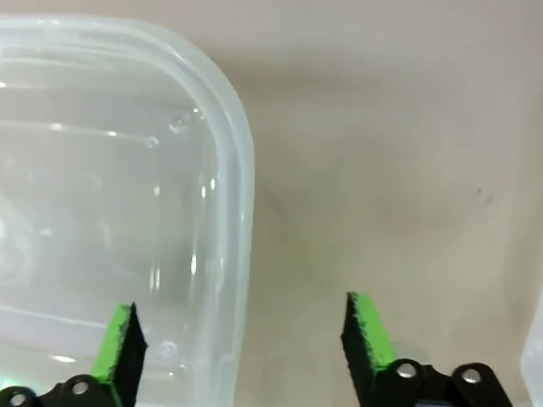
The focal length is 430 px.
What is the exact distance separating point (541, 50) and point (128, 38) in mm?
203

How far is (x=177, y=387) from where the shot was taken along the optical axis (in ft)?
0.79

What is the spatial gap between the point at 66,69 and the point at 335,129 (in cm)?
13.1

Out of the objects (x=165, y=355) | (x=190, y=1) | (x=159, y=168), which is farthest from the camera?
(x=165, y=355)

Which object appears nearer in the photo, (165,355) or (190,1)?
(190,1)

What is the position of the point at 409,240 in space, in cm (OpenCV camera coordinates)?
(7.0, 1.8, 21.0)

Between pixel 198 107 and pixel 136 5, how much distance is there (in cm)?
5.7

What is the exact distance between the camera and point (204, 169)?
0.653ft

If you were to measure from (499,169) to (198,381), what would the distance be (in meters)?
0.21

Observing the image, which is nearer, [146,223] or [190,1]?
[190,1]

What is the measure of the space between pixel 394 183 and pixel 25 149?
0.614ft

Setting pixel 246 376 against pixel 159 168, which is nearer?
pixel 159 168

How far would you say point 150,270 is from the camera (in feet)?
0.71

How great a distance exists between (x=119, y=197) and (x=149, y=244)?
0.094ft

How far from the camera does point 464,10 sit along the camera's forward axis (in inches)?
6.86

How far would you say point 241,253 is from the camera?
0.694ft

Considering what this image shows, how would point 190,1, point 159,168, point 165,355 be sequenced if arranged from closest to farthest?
point 190,1
point 159,168
point 165,355

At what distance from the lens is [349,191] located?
202 mm

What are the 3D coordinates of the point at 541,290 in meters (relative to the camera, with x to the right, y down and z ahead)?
(0.164, 0.051, 0.220)

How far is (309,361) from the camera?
233 millimetres

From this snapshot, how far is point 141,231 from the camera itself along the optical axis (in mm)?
209

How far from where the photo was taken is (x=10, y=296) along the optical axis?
0.22 meters

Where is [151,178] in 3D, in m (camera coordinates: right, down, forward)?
(-0.057, -0.012, 0.201)
